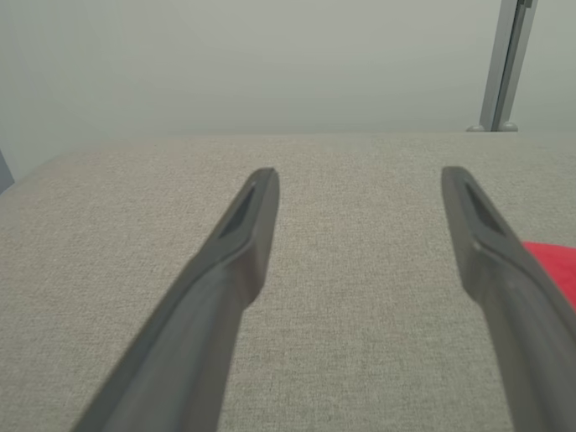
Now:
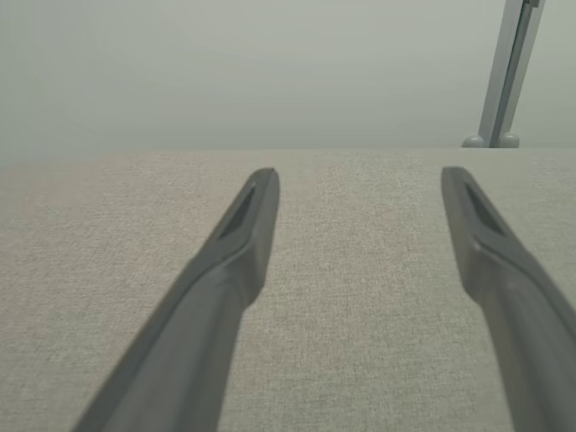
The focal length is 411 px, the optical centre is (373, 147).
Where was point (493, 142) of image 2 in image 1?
[493, 129]
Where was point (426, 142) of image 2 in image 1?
[432, 131]
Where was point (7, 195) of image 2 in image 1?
[93, 171]
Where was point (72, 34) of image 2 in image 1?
[122, 41]
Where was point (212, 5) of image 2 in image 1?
[242, 13]
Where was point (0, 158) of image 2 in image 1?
[59, 150]
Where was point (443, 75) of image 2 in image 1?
[446, 70]
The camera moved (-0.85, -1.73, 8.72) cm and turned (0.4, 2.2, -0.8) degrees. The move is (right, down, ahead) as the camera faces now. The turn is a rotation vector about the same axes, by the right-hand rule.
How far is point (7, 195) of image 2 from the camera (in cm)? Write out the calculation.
Same point in image 1: (93, 171)
Lens distortion: too large to triangulate
Estimated depth ≈ 33.4 cm
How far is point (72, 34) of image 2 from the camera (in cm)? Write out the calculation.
Same point in image 1: (122, 41)
Lens distortion: too large to triangulate
Estimated depth ≈ 60.4 cm
